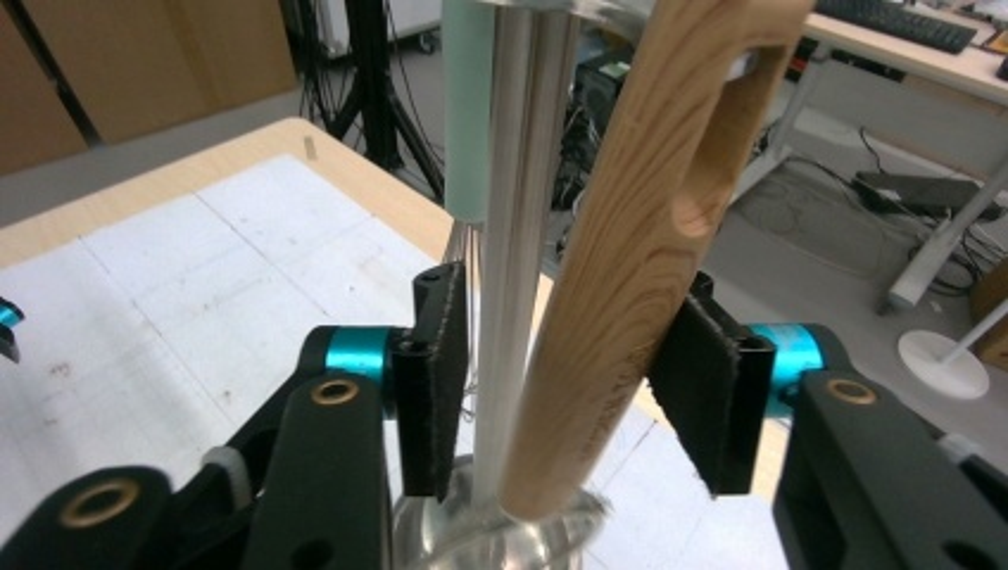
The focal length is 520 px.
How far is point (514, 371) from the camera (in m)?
0.199
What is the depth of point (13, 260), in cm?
57.1
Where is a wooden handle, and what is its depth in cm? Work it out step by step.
Position in the image: (640, 224)
Edges: (576, 222), (694, 271)
Size in the image = sqrt((694 - 576)**2 + (271 - 222)**2) = 128 px
True size ~ 2.1 cm
Distance from the camera = focal length * true size / size in the image = 520 * 2.1 / 128 = 8.5 cm
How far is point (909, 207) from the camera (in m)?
1.753
